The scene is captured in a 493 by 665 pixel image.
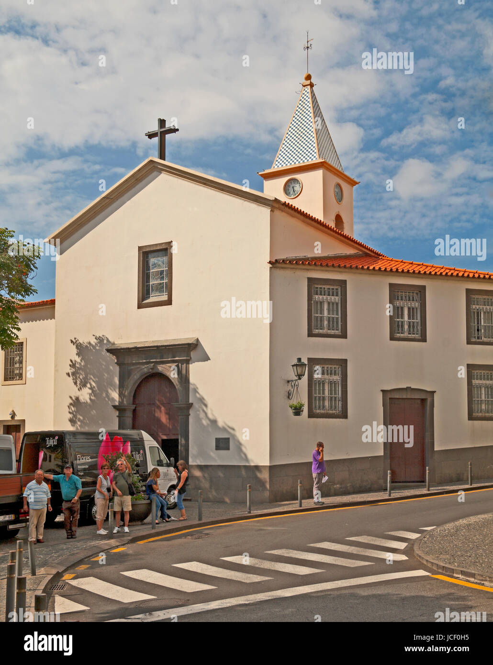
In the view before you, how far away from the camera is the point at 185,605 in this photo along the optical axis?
8.41m

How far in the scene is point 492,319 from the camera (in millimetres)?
23938

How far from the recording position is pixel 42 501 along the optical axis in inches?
550

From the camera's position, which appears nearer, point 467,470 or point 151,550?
point 151,550

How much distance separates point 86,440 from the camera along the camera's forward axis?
57.1 ft

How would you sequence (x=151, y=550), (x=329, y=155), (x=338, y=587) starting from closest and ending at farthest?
1. (x=338, y=587)
2. (x=151, y=550)
3. (x=329, y=155)

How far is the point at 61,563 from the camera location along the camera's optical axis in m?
11.5

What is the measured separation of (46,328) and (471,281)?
16031mm

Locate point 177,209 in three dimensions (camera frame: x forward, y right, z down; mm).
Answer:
(23203, -2331, -4183)

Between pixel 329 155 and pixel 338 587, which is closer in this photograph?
pixel 338 587

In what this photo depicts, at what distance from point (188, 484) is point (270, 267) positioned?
722cm

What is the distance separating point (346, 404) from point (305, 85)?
63.9 feet

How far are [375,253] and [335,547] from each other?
1675 cm

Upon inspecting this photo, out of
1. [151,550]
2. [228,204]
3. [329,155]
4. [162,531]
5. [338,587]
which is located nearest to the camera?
[338,587]

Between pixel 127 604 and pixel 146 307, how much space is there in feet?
50.7

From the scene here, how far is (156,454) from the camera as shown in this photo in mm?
19578

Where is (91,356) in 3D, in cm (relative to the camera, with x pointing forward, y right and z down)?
(2438, -554, 84)

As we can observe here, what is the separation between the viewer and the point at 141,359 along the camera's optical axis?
23047 mm

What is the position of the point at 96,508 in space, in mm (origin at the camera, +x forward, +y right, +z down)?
(15453, -3381, 3987)

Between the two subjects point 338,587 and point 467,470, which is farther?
point 467,470

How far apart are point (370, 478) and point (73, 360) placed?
11.3 meters

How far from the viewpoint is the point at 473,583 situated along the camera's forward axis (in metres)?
9.48

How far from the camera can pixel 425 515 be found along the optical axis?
15844 mm
